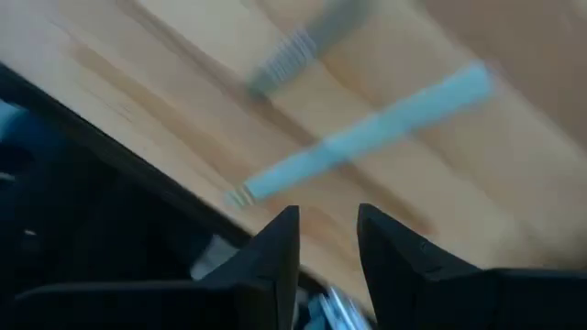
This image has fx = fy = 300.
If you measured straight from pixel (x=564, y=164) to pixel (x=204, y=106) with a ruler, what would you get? About 21.8 cm apart.
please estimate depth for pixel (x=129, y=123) Depth: 21.2 cm.
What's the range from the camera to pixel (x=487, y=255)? Maybe 20.0 cm.
